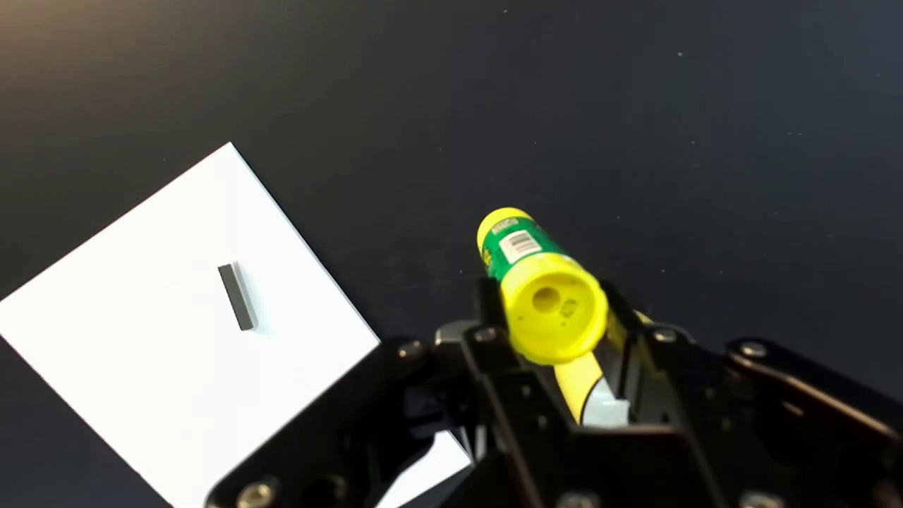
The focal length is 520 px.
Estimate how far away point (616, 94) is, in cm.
35.3
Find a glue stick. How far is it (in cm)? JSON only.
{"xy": [523, 243], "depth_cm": 18.2}
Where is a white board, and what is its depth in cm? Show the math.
Location: (177, 353)
Endpoints: (82, 417), (308, 247)
Apparent size = √((308 - 82)² + (417 - 247)²) = 283 px
Real size ≈ 21.7 cm
Distance = focal length × real size / apparent size = 520 × 21.7 / 283 = 39.9 cm
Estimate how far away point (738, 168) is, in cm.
37.2
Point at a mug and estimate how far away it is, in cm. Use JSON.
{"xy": [576, 375], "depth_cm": 34.1}
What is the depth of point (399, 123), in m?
0.35
